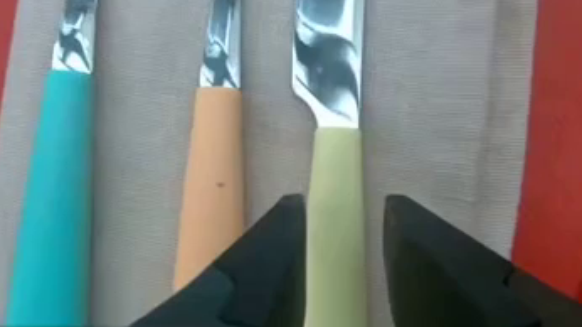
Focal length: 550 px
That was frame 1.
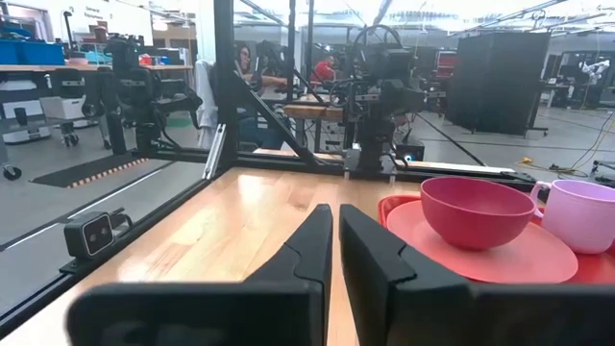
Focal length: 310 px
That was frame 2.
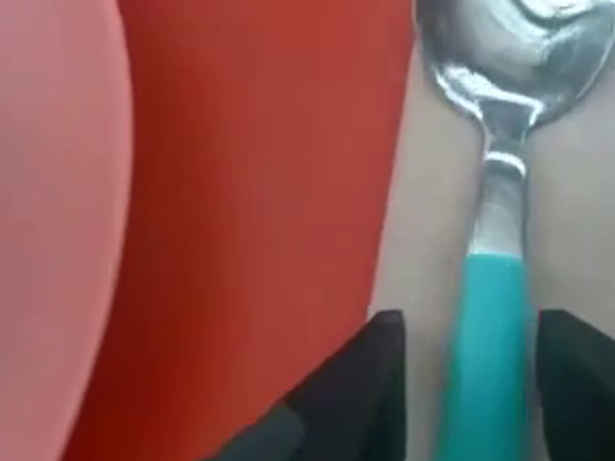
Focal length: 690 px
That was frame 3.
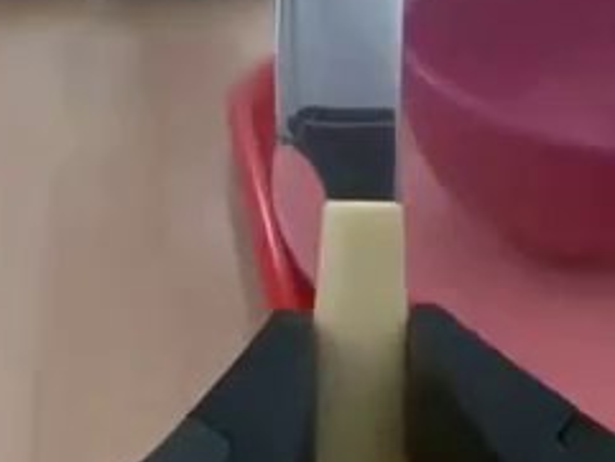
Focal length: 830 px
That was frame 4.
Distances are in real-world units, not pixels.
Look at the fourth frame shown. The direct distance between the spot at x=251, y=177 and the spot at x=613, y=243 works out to 136 mm.
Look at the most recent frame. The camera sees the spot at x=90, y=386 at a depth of 269 mm.
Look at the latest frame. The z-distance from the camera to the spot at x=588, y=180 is 249 mm.
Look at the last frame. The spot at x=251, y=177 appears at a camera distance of 325 mm.
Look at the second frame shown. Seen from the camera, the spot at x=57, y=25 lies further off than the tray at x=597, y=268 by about 3031 mm.
